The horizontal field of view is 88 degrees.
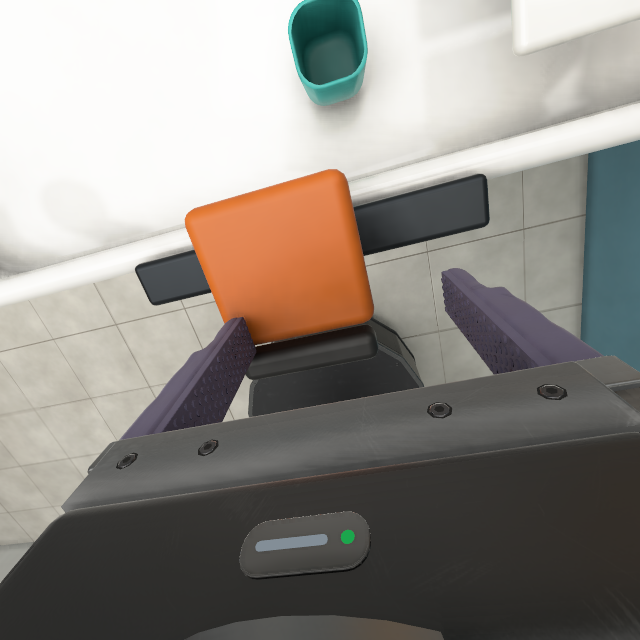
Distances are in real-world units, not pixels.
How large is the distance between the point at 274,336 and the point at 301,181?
86 mm

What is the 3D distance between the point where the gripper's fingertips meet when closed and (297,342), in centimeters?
3.5

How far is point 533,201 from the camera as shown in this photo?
100.6 centimetres

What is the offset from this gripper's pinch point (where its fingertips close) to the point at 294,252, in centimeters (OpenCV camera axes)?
(-2.6, -3.2, -1.2)

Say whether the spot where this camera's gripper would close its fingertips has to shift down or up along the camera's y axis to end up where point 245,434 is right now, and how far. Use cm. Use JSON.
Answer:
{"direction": "down", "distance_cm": 2.9}

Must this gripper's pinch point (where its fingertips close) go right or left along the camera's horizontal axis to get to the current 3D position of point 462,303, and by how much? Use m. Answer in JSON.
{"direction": "right", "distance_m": 0.050}

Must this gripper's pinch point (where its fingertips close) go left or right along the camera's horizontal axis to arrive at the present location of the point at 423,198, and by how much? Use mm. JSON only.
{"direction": "right", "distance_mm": 55}

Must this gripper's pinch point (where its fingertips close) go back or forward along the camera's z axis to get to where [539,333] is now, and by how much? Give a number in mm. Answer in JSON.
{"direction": "back", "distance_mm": 88}

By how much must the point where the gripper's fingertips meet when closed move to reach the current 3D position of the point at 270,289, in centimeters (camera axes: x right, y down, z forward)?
(-4.0, -1.4, -0.3)

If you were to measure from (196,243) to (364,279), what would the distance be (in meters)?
0.092

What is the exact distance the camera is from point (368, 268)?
112.7 centimetres

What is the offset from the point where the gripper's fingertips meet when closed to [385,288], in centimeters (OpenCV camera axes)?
(21.7, -10.7, 96.5)

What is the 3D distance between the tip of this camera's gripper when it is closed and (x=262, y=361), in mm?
57

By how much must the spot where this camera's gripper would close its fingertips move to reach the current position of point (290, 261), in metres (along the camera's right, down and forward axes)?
(-0.028, -0.028, -0.010)

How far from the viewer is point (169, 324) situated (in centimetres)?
127.3

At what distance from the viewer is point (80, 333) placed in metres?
1.320

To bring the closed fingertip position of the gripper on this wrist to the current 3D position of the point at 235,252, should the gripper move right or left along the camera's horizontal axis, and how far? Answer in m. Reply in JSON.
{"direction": "left", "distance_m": 0.058}

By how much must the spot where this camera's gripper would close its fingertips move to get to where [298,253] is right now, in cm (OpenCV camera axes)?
(-2.4, -3.2, -1.2)

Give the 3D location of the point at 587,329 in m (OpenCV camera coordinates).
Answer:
(0.912, 0.032, 1.118)
